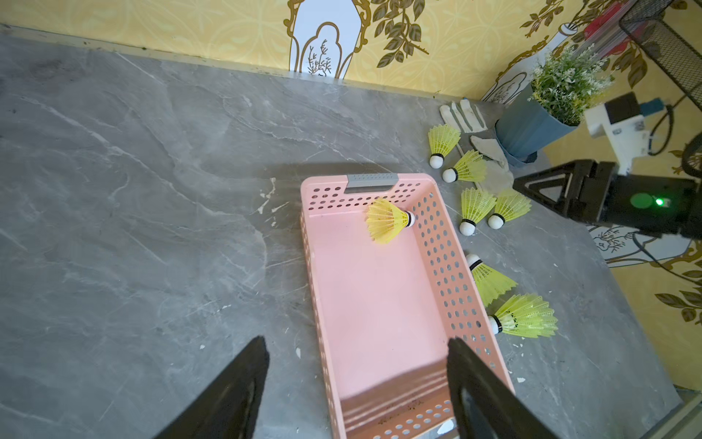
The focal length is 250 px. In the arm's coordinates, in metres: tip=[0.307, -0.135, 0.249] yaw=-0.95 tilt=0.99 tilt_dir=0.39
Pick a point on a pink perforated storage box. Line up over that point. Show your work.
Pink perforated storage box: at (396, 299)
Where the gripper would land: (285, 350)
Error right in the picture ≈ 0.154 m
Error up in the picture ≈ 0.064 m
Picture right, in the arm's axes = (cos(yaw), sin(yaw)) = (cos(-0.95), sin(-0.95)) = (0.582, -0.813)
Picture up, in the arm's axes = (-sin(yaw), cos(yaw)) = (0.813, 0.582)
Move = error right · picture right + error up · picture up = 0.154 · (0.582, -0.813) + 0.064 · (0.813, 0.582) = (0.142, -0.088) m
Target = tip + move = (0.307, -0.135) + (0.142, -0.088) = (0.449, -0.223) m
Distance to move = √(0.142² + (-0.088)²) = 0.167 m
Lined up to begin with (within 0.02 m)? 0.167 ≥ 0.02, so no
